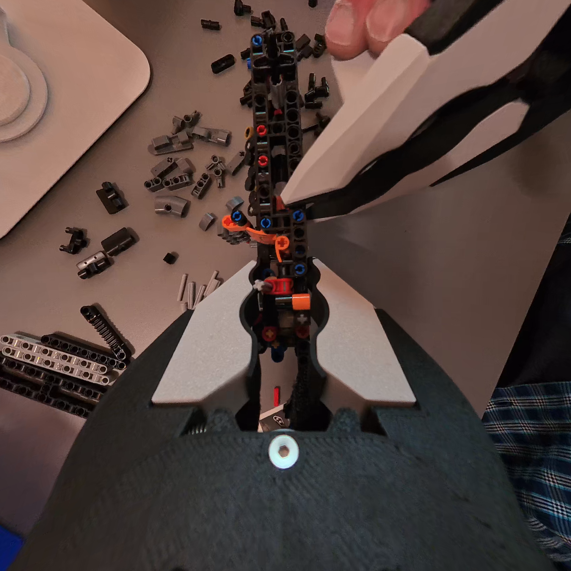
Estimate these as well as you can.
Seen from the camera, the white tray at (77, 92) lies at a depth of 212 mm.
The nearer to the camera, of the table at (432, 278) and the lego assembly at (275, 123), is the lego assembly.
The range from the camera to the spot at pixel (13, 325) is 202 mm.
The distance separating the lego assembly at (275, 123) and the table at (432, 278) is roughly 198 mm.
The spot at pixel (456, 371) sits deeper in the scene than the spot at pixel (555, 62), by 140 mm.
